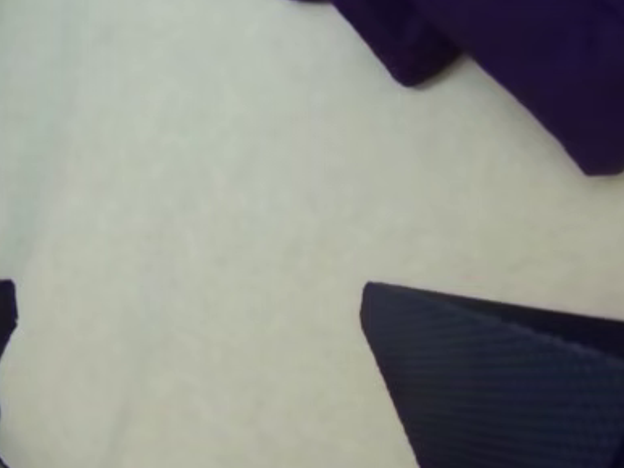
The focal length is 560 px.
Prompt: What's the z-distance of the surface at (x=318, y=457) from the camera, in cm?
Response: 23.6

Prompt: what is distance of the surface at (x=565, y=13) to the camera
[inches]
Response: 6.8

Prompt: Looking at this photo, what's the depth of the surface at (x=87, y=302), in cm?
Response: 28.9

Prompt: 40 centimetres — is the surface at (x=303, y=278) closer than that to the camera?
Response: yes

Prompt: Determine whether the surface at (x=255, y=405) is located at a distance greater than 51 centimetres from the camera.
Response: no

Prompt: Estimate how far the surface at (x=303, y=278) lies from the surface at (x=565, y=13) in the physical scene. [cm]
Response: 15.1

